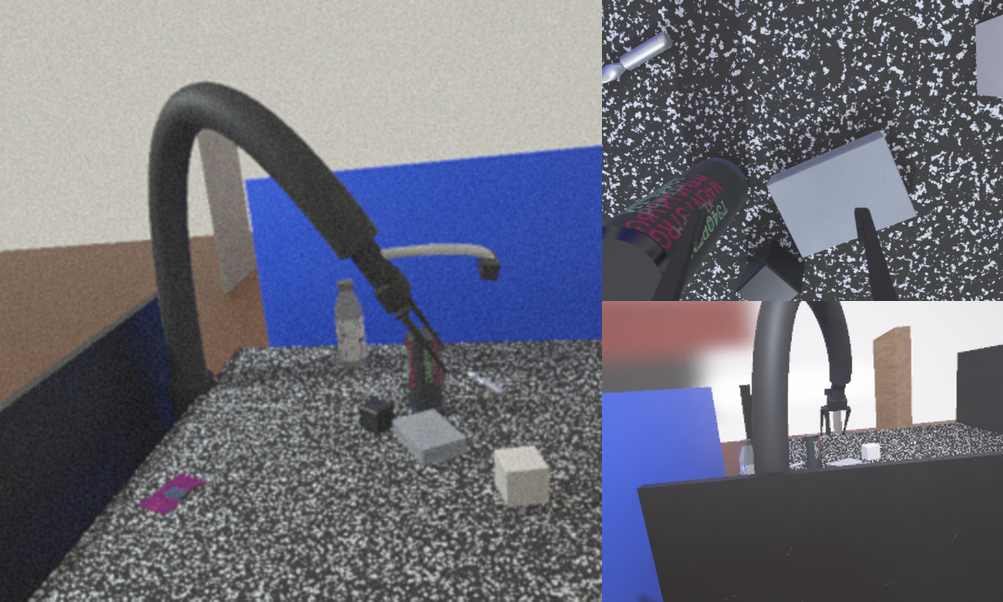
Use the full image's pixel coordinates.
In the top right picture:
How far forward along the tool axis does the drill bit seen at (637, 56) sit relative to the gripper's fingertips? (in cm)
14.0 cm
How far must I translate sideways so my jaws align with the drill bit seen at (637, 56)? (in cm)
12.0 cm to the left
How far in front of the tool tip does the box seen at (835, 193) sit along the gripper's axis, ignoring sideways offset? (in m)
0.065 m
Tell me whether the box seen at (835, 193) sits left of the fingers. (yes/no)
No
